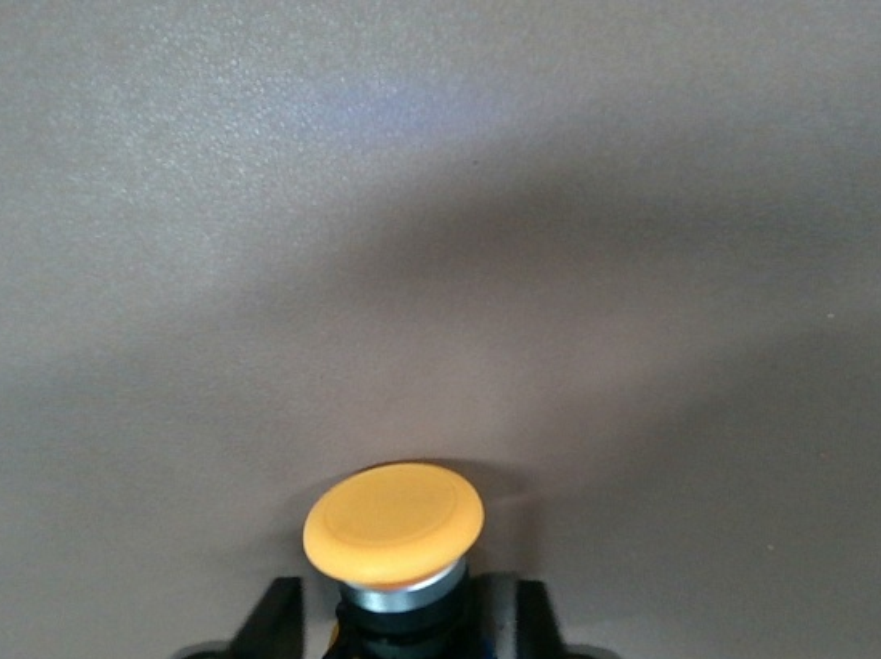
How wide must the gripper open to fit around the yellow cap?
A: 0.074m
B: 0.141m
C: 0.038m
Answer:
C
